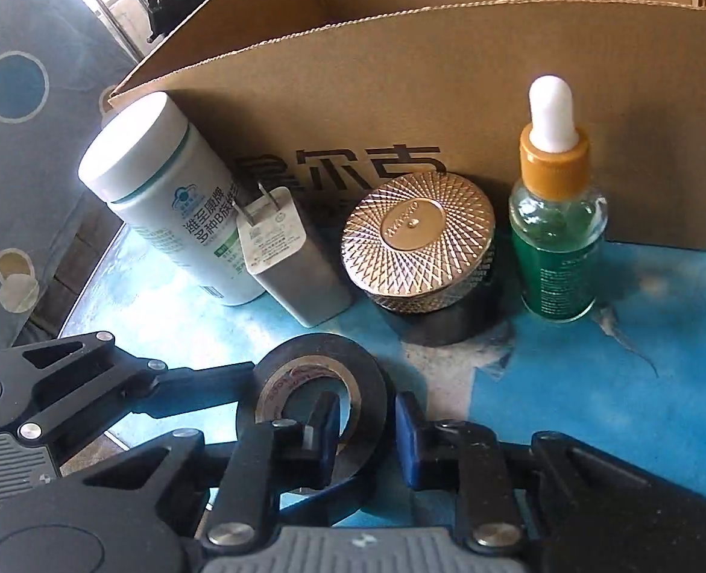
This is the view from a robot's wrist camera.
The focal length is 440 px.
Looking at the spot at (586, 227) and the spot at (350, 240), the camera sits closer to the spot at (586, 227).
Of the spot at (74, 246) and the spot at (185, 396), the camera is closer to the spot at (185, 396).
